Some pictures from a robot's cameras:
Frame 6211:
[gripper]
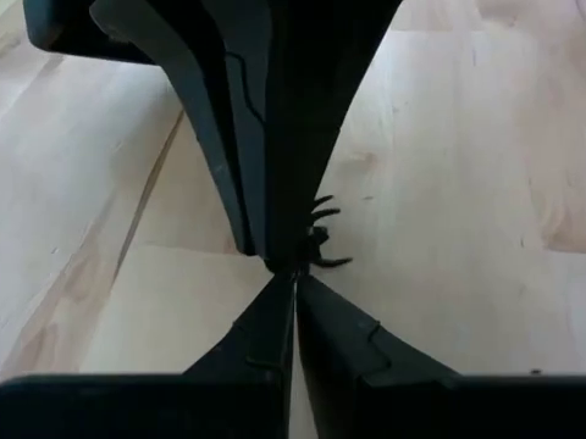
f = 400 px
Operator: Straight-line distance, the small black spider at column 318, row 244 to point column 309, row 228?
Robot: About 0.006 metres apart.
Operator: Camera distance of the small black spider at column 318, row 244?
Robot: The camera is 0.127 metres from the small black spider at column 318, row 244.
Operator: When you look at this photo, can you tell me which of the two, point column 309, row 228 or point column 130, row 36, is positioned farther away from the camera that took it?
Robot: The farther one is point column 309, row 228.
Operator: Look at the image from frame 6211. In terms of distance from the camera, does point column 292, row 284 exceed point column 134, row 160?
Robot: No.
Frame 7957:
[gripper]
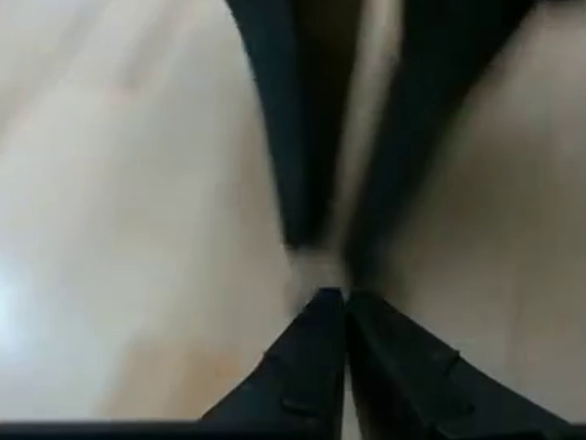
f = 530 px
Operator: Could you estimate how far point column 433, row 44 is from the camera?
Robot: Approximately 0.095 metres.
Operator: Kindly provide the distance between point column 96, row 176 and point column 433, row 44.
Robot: Best guess: 0.116 metres.
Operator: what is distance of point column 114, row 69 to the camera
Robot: It's about 0.195 metres away.
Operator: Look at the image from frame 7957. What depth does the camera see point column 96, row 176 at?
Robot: 0.169 metres.
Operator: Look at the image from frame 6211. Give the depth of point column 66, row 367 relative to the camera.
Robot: 0.106 metres.
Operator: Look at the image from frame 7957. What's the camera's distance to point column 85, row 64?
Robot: 0.201 metres, roughly.
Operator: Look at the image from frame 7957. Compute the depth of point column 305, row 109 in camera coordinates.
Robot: 0.114 metres from the camera.
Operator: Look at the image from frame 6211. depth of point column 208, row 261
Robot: 0.125 metres.
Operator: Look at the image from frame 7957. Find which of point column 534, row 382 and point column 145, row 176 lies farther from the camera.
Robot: Point column 145, row 176 sits farther back.
